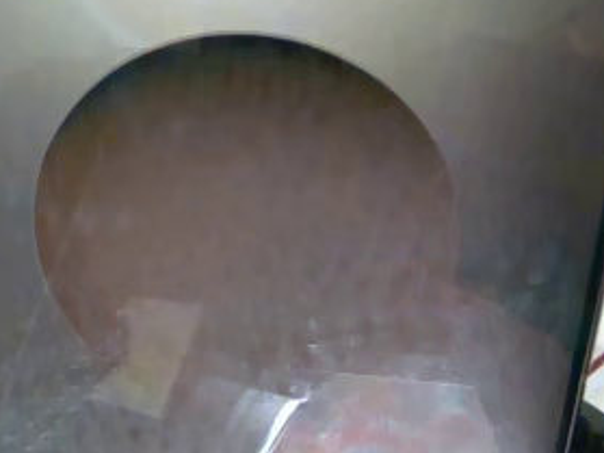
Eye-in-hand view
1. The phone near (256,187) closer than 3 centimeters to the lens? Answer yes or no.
no
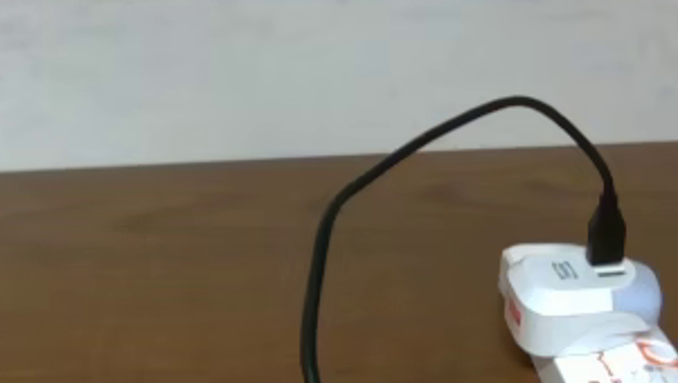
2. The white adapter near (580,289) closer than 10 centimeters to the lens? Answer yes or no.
no
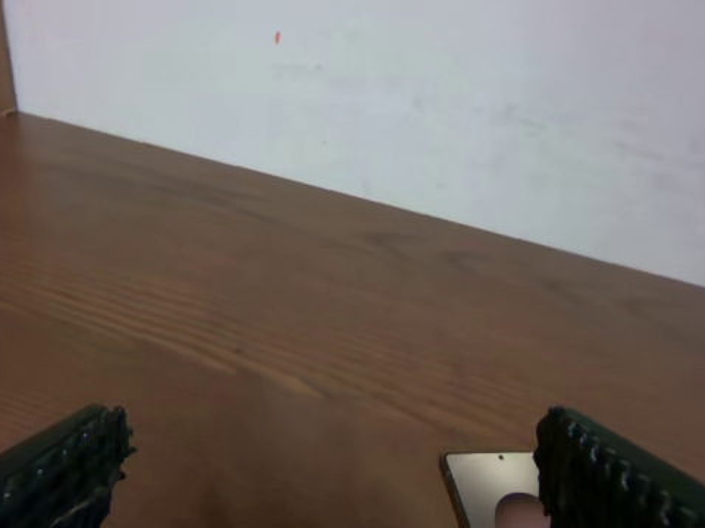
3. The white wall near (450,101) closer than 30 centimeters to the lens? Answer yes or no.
no
